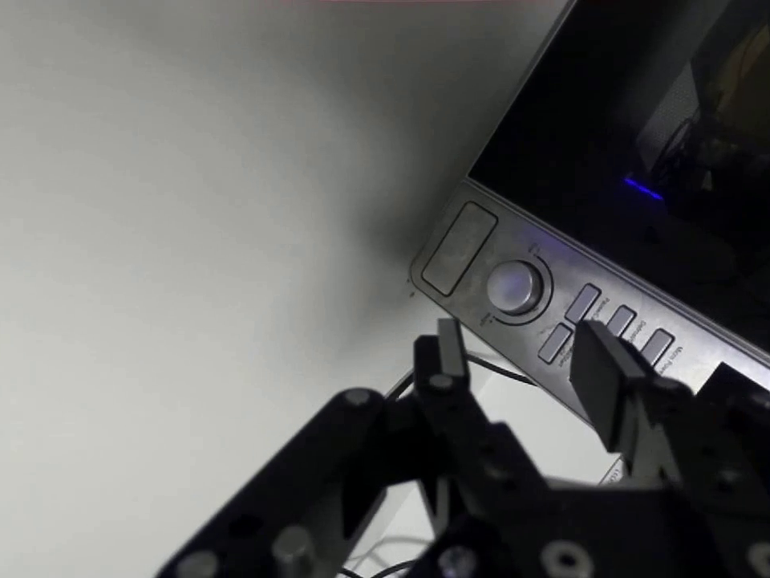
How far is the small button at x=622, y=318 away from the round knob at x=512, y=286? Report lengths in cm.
Roughly 6.3cm
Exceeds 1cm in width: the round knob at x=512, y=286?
Yes
